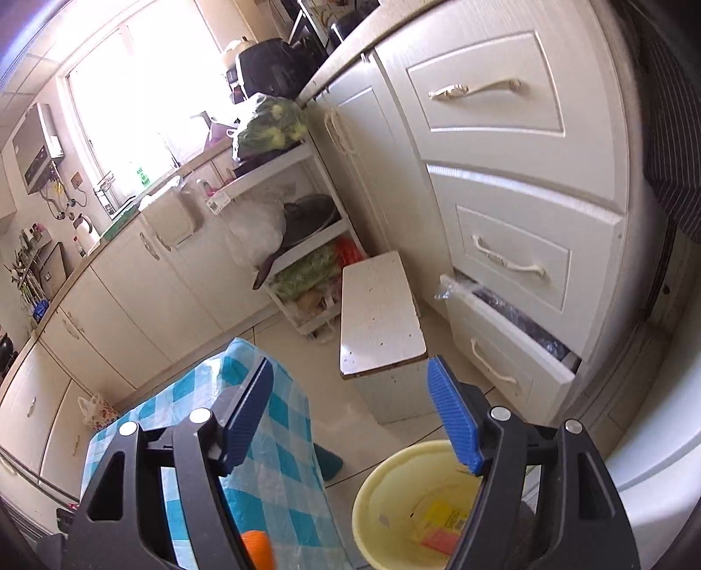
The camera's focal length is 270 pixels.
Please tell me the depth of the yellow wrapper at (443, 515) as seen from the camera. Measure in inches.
Looking through the camera, the yellow wrapper at (443, 515) is about 15.3 inches away.
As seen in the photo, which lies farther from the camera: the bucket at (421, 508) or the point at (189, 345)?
Given the bucket at (421, 508) and the point at (189, 345), the farther one from the lens is the point at (189, 345).
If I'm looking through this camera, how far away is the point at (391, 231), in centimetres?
Seen from the camera, the point at (391, 231) lies at a depth of 74.1 centimetres.
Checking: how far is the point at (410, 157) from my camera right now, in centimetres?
In this image, the depth of the point at (410, 157) is roughly 42.3 centimetres.
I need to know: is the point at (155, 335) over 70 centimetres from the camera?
yes
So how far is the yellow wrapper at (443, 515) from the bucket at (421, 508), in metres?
The estimated distance from the bucket at (421, 508) to the yellow wrapper at (443, 515) is 0.051 metres.
